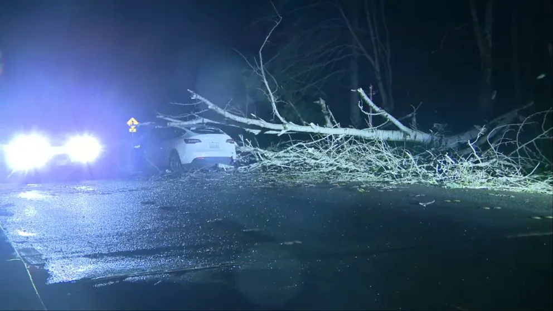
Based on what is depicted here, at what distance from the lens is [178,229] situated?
715cm

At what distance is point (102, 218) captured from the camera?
314 inches

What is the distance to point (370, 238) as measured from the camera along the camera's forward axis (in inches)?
254

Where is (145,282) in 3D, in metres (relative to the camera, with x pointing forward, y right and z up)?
(4.96, -1.25, -1.21)

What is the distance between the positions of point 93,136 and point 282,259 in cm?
1054

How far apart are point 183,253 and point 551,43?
1410 cm

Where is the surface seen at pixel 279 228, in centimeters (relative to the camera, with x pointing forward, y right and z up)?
(714, 4, -100)

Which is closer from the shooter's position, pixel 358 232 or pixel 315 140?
pixel 358 232

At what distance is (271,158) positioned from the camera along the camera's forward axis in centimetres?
1283

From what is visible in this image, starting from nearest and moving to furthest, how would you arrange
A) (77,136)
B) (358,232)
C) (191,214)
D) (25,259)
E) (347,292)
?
(347,292) → (25,259) → (358,232) → (191,214) → (77,136)

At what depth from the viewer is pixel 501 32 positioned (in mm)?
16984

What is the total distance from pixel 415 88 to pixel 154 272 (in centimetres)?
1772

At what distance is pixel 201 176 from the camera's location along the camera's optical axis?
13.3 meters

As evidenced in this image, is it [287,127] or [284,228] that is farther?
[287,127]

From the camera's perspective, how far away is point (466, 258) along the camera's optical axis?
18.5 feet

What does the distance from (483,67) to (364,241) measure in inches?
409

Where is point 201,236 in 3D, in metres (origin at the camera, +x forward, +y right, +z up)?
(6.75, -0.97, -1.04)

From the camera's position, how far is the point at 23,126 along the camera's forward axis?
1359 centimetres

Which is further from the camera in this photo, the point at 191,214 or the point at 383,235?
the point at 191,214

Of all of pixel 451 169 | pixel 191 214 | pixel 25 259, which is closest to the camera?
pixel 25 259

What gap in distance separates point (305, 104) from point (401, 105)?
455 centimetres

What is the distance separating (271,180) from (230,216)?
4197 millimetres

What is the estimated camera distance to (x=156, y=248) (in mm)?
6164
